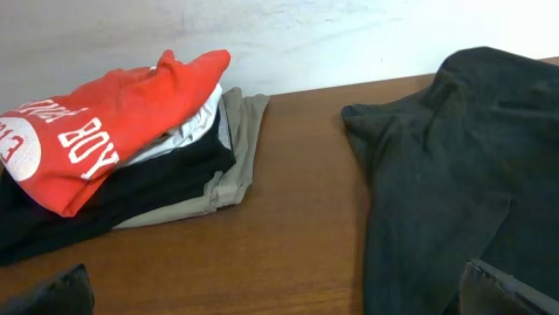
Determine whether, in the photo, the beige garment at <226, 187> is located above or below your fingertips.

Above

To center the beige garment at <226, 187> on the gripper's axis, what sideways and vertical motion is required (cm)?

5.1 cm to the left, then 12.8 cm down

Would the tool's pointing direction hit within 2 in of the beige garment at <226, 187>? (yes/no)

No

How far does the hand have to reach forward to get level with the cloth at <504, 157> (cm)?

Approx. 28.2 cm

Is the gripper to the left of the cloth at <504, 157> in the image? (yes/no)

Yes

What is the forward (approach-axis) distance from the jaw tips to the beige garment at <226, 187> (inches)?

Approx. 9.8 in

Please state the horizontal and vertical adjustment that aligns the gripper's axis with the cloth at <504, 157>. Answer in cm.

23.8 cm to the right, then 11.2 cm down

